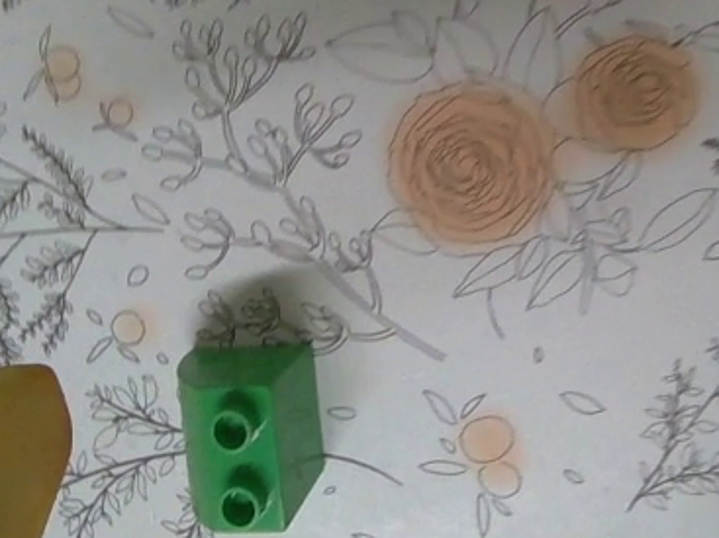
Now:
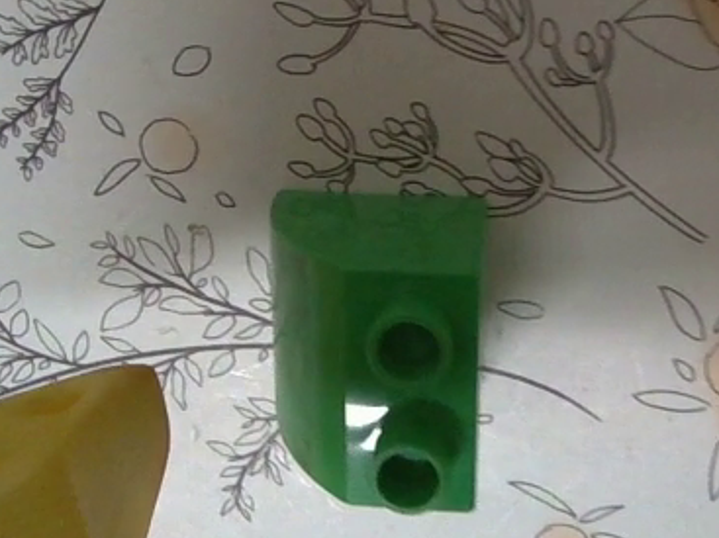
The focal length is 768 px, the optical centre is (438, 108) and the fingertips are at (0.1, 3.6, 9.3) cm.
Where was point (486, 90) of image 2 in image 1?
[304, 278]
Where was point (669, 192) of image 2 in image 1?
[418, 330]
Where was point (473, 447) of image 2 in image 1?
[278, 491]
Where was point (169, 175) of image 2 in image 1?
[129, 346]
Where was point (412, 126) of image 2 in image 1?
[264, 302]
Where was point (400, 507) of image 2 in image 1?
[237, 527]
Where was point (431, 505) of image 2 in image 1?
[255, 525]
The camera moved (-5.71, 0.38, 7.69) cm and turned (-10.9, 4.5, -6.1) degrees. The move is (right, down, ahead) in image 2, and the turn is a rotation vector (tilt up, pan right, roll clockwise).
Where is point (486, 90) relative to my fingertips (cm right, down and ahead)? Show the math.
Same point in image 1: (304, 278)
Lens distortion: small
Without the rotation = (304, 278) rotated by (10.9, -4.5, 6.1) degrees = (235, 113)
Shift in x = 235 - 486 = -251 px
Pixels from centre = 235 - 438 = -203 px
Depth = (focal length × move right - pixels from centre × move ahead) / shift = (768 × (-5.71) - (-203) × 7.69) / (-251) = (-4385.28 - (-1561.07)) / (-251) = -2824.21 / (-251) = 11.3 cm
Right of the camera = (x - centre x) × depth / focal length = (486 - 438) × 11.3 / 768 = 0.7 cm
Down from the camera = (y - centre y) × depth / focal length = (90 - 108) × 11.3 / 768 = -0.3 cm
From the fingertips = (right, down, depth) - fingertips = (0.7, -0.3, 11.3) - (0.1, 3.6, 9.3) = (0.6, -3.9, 2.0) cm
Between the fingers? no
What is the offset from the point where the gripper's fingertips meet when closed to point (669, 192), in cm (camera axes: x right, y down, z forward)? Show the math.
Same point in image 1: (418, 330)
Lens distortion: small
Without the rotation = (418, 330) rotated by (10.9, -4.5, 6.1) degrees = (344, 173)
Shift in x = 344 - 669 = -325 px
Pixels from centre = 344 - 438 = -94 px
Depth = (focal length × move right - pixels from centre × move ahead) / shift = (768 × (-5.71) - (-94) × 7.69) / (-325) = (-4385.28 - (-722.86)) / (-325) = -3662.42 / (-325) = 11.3 cm
Right of the camera = (x - centre x) × depth / focal length = (669 - 438) × 11.3 / 768 = 3.4 cm
Down from the camera = (y - centre y) × depth / focal length = (192 - 108) × 11.3 / 768 = 1.2 cm
From the fingertips = (right, down, depth) - fingertips = (3.4, 1.2, 11.3) - (0.1, 3.6, 9.3) = (3.3, -2.4, 2.0) cm
Between the fingers? no
